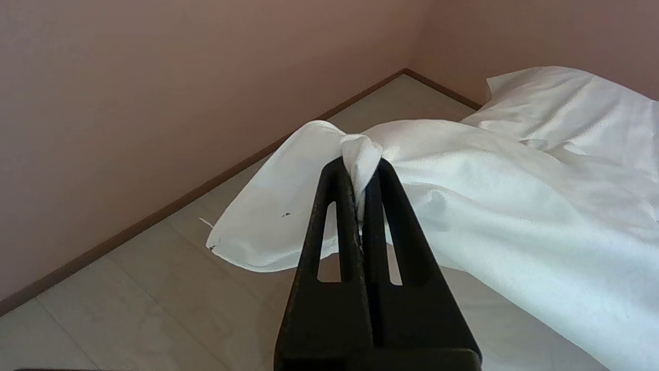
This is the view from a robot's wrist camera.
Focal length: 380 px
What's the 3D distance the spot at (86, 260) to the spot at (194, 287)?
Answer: 296 millimeters
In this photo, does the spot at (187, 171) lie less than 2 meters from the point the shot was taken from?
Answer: yes
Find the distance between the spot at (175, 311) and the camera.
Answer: 1021 millimeters
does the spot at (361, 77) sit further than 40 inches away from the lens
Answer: yes
